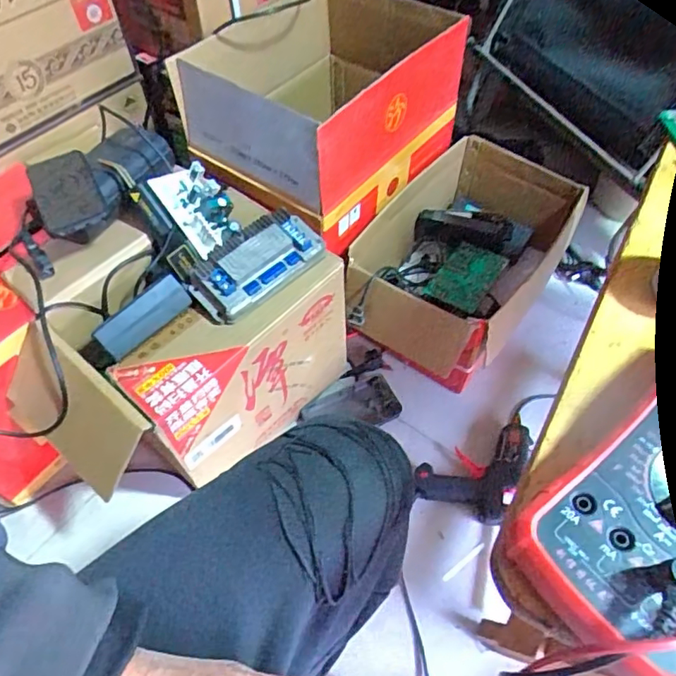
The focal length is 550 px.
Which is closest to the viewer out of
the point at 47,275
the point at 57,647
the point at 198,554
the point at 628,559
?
the point at 628,559

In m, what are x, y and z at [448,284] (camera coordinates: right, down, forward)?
(0.183, -0.089, 0.917)

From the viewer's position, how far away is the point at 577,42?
971 millimetres

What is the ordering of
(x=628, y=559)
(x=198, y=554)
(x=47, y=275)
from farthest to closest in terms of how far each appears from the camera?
1. (x=47, y=275)
2. (x=198, y=554)
3. (x=628, y=559)

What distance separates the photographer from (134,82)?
0.941 meters

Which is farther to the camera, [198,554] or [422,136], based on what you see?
[422,136]

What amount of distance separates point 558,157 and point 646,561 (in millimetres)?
1140

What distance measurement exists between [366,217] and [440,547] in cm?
53.4

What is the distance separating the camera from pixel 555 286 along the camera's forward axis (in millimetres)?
1035

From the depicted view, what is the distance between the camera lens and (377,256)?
0.942m

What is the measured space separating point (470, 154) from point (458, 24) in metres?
0.246

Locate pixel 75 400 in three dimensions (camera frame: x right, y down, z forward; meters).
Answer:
(-0.316, 0.075, 0.663)

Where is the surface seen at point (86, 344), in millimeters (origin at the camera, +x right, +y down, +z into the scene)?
(-343, 9, 752)

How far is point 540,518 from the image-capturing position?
236 millimetres

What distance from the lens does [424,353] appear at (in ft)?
2.793

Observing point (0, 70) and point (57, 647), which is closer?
point (57, 647)

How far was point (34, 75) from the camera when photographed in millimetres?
829

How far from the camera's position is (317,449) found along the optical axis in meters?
0.397

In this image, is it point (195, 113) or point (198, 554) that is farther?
point (195, 113)

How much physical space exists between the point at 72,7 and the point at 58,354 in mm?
525

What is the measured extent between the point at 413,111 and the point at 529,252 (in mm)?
333

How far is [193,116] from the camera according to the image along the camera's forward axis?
842 millimetres

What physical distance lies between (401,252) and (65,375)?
1.975ft
